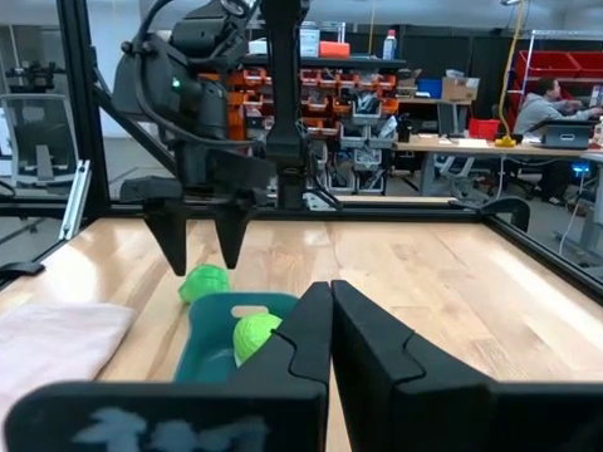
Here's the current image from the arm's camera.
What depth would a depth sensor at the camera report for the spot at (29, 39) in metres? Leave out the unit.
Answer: 4.000
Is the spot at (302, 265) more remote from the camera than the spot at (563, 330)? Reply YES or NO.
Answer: YES
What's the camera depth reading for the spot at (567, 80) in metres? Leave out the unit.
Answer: 3.748
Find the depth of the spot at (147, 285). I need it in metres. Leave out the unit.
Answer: 0.499
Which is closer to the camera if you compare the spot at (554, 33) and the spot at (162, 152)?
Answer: spot at (162, 152)
